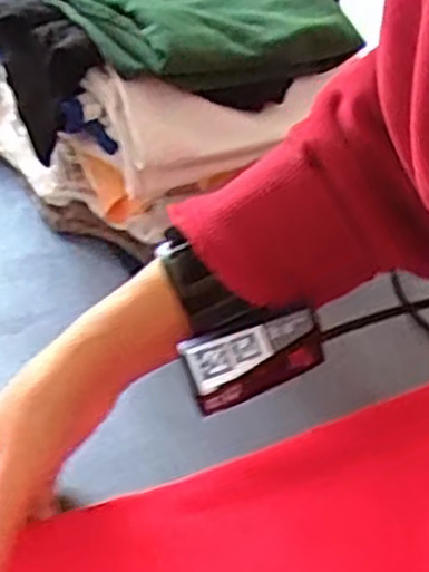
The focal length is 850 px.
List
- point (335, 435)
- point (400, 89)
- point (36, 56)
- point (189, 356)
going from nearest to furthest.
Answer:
1. point (400, 89)
2. point (189, 356)
3. point (335, 435)
4. point (36, 56)

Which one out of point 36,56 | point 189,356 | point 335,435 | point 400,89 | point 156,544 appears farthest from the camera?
point 36,56

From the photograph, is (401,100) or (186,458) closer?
(401,100)

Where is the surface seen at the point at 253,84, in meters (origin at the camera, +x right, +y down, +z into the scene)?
(0.025, -0.129, 0.535)

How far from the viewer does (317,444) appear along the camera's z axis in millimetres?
495

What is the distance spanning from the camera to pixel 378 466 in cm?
48.3

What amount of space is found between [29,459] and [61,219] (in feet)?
0.774

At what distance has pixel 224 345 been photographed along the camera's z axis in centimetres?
40.6

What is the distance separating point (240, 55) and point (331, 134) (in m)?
0.135

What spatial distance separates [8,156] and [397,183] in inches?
13.48

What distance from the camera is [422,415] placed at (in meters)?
0.505

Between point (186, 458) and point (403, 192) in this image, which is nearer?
point (403, 192)

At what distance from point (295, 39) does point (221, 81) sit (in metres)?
0.059

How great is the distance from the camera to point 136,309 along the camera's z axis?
42.1cm

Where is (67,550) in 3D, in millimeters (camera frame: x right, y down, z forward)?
(-73, 132, 440)

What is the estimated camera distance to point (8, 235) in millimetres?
607

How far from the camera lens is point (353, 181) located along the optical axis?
417 mm

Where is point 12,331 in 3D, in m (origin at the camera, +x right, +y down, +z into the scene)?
(-0.127, 0.028, 0.548)

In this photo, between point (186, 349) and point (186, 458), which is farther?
point (186, 458)

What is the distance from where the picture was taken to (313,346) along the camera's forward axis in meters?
0.416

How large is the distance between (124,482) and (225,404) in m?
0.112

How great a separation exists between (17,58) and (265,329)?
0.925 ft

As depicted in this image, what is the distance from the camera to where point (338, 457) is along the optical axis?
48.9cm
